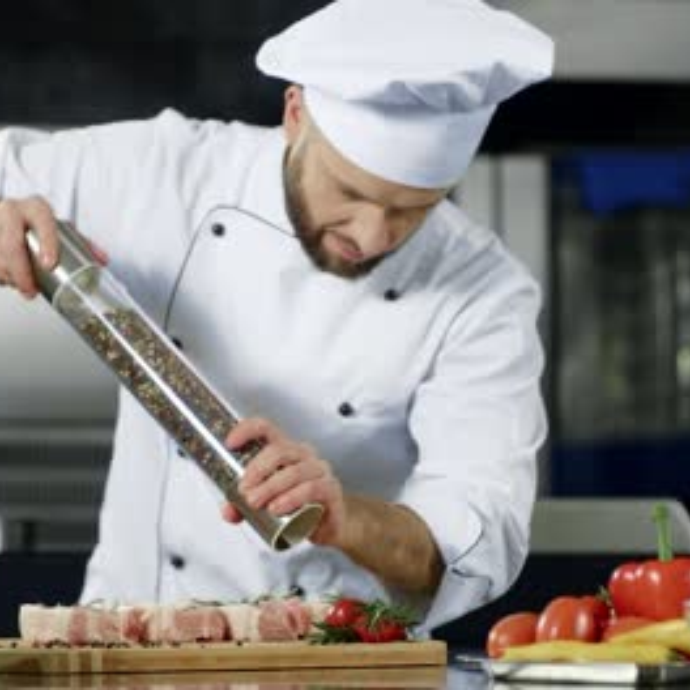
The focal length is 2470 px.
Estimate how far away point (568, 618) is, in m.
2.395
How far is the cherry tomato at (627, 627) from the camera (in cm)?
236.7
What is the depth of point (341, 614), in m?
2.227
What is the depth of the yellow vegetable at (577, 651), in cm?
213.7
